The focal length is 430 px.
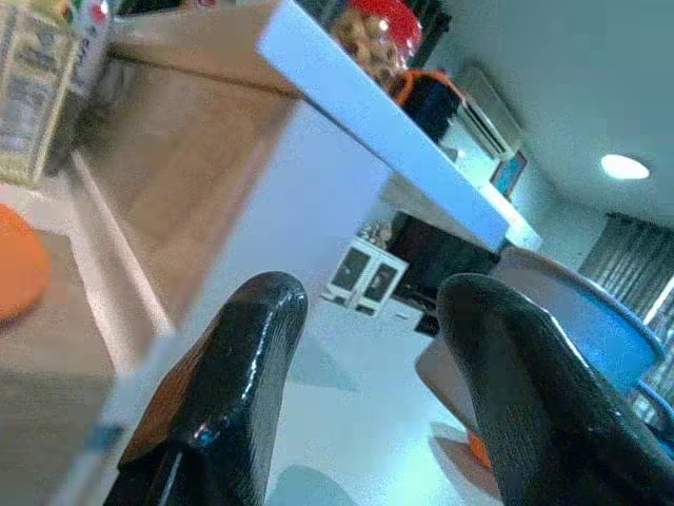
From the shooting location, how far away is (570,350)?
69 mm

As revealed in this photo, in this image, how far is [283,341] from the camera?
8.4 centimetres

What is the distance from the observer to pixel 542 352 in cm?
6.9

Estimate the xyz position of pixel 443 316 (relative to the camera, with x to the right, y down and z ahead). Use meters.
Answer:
(0.025, 0.015, 0.104)

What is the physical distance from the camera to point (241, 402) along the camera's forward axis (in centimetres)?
6.1

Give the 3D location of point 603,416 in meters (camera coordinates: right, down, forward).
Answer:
(0.036, 0.023, 0.059)

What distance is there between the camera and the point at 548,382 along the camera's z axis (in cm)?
6.5

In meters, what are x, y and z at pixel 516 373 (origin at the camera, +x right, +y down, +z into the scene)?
(0.029, 0.020, 0.071)

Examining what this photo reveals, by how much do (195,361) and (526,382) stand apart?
0.053m

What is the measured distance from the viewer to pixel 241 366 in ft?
0.216

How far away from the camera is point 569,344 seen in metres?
0.071

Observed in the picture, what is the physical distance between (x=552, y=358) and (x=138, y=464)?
2.49 inches

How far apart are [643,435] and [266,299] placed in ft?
0.206

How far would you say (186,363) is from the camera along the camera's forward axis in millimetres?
68

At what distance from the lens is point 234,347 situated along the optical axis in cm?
6.9
